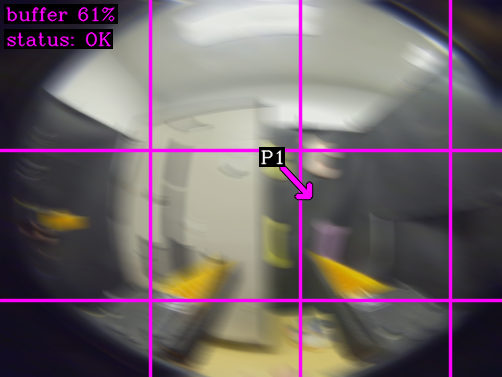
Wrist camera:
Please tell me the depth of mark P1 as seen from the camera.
The camera is 90.7cm from mark P1.
